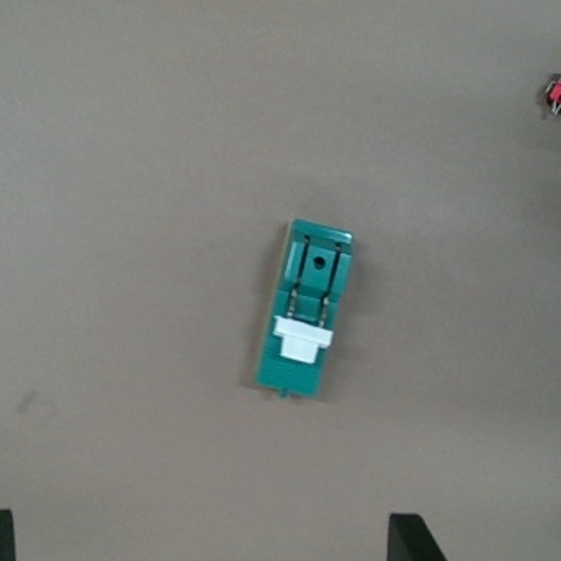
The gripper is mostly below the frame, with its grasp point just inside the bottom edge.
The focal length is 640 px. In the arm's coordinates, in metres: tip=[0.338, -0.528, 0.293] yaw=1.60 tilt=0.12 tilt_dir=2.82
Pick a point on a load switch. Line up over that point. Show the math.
Load switch: at (305, 308)
Going straight down, the gripper lands at: (210, 406)
Error right in the image ≈ 0.065 m
Error up in the image ≈ 0.069 m
Image right, in the arm's axes = (cos(yaw), sin(yaw)) = (cos(1.60), sin(1.60)) = (-0.029, 1.000)
Image up, in the arm's axes = (-sin(yaw), cos(yaw)) = (-1.000, -0.029)
Move = error right · image right + error up · image up = 0.065 · (-0.029, 1.000) + 0.069 · (-1.000, -0.029) = (-0.071, 0.063) m
Goal = tip + move = (0.338, -0.528) + (-0.071, 0.063) = (0.267, -0.465) m
Length of the move = √((-0.071)² + 0.063²) = 0.095 m
Lined up to begin with (within 0.02 m)? 0.095 ≥ 0.02, so no
